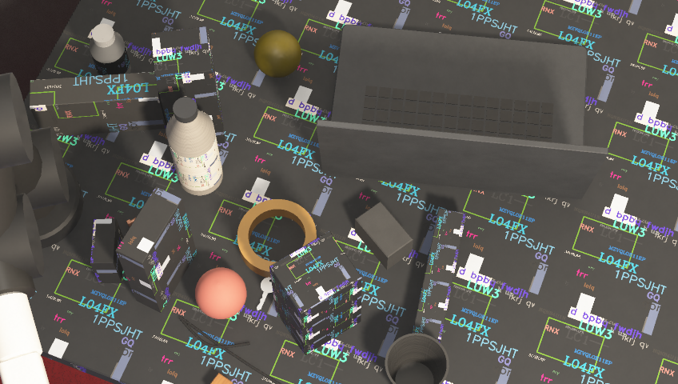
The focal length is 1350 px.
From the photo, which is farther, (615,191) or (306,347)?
(615,191)

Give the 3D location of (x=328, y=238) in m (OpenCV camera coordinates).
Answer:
(-0.013, 0.056, 1.634)

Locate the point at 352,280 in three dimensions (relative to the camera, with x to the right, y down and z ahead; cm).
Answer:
(1.6, 10.6, 161.1)

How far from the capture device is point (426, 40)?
192.3 centimetres

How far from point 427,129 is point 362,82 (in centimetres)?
11.6

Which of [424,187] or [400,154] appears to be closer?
[400,154]

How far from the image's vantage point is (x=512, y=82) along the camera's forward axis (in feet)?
6.214

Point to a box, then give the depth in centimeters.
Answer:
(187, 73), 168.6 centimeters

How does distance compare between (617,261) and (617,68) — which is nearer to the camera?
(617,261)

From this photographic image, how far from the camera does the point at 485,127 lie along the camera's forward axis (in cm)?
186.3

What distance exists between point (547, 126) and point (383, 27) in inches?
10.88

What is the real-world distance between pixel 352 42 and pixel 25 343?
0.673 m

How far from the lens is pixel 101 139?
6.147 ft

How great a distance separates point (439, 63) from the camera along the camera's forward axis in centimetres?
190.7

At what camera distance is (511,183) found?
1.784m

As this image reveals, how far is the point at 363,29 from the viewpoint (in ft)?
6.338

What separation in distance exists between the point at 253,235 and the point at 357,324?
18.9 cm

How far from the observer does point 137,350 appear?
174.5cm
